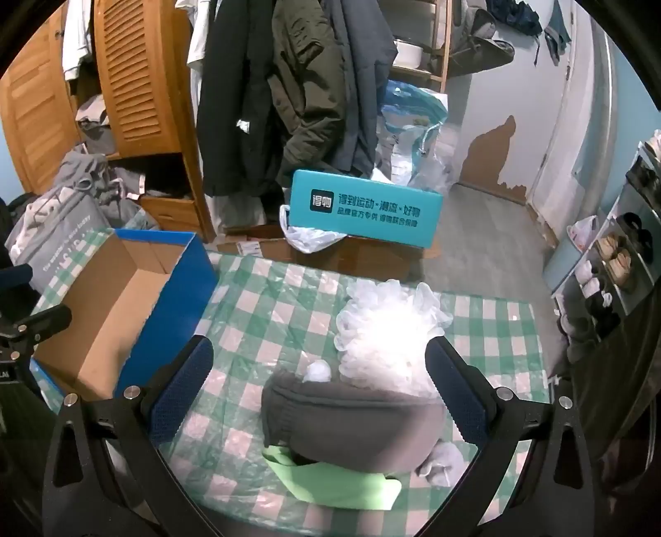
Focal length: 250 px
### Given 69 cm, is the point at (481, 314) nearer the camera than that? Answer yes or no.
yes

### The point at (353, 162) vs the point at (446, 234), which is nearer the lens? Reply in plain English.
Going with the point at (353, 162).

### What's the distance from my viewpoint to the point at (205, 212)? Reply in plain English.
It's roughly 91.7 cm from the lens.

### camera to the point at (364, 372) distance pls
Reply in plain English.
Roughly 26.8 cm from the viewpoint.

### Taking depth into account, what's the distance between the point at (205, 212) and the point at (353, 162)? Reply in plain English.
Roughly 64.1 cm in a straight line.

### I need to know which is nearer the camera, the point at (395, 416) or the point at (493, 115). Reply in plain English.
The point at (395, 416) is closer.

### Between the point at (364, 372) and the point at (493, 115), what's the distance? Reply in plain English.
About 160.9 cm, straight-line.

